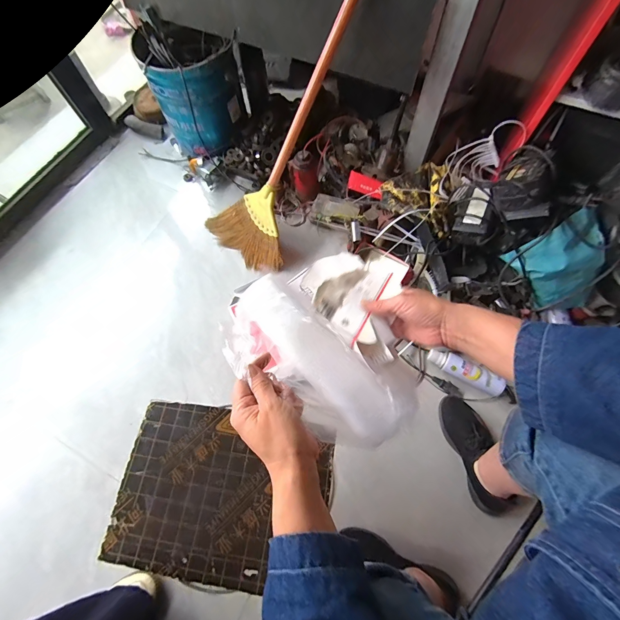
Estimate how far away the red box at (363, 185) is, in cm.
95.5
